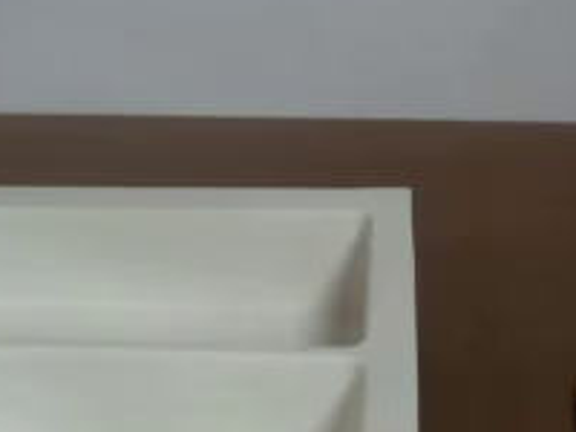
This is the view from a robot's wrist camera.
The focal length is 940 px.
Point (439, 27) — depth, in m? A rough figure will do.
0.59 metres.
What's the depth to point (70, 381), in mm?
335 millimetres.
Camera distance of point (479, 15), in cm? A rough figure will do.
58 centimetres.
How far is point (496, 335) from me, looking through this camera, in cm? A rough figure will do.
41 centimetres.
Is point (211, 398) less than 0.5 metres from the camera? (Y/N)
Y.
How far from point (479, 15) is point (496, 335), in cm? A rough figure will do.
25 centimetres.
